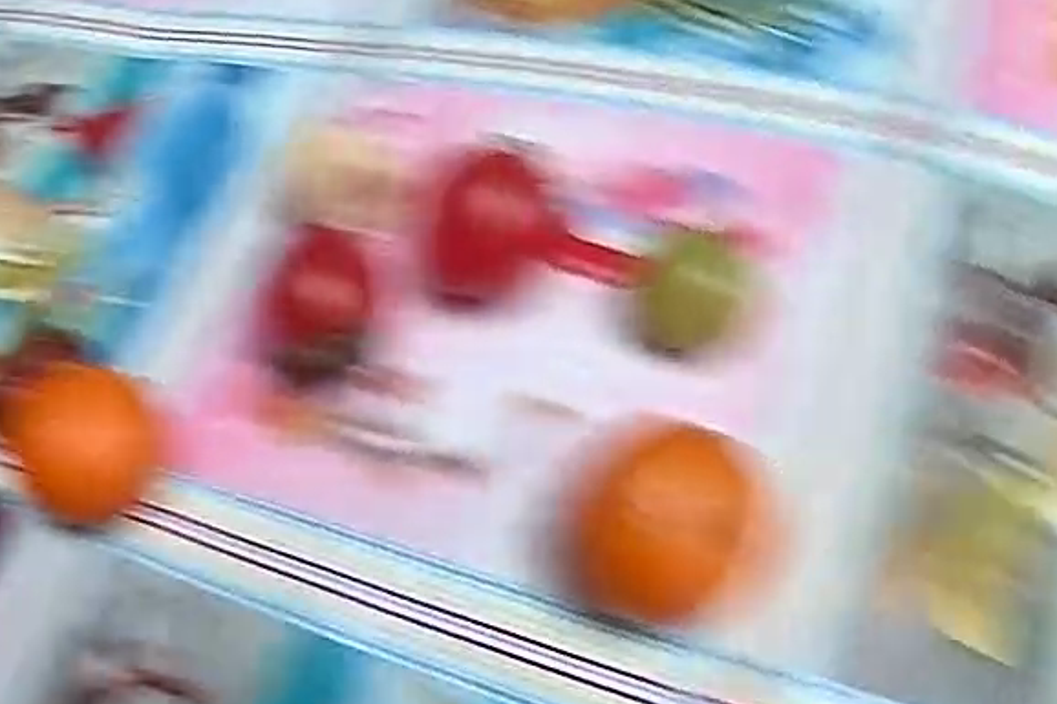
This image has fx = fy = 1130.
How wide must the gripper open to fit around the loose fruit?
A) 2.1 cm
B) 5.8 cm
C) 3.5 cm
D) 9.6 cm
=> C
